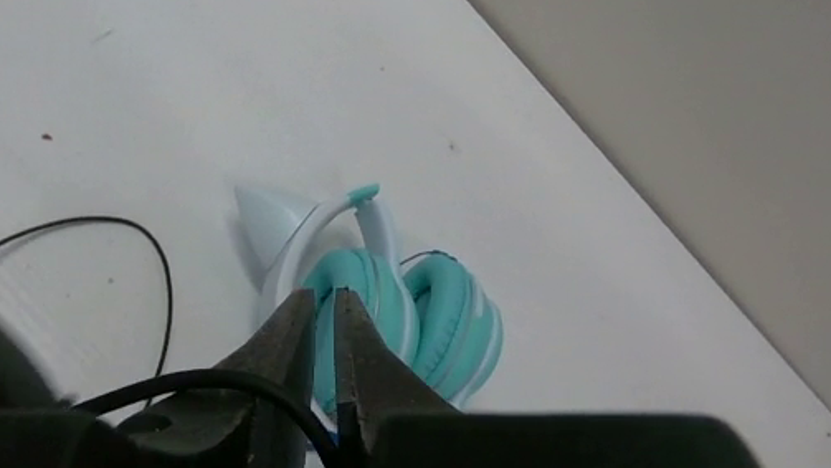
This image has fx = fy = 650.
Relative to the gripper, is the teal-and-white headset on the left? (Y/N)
N
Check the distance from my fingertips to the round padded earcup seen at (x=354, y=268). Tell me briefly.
My estimate: 7.4 in.
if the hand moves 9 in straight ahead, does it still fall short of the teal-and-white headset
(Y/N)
N
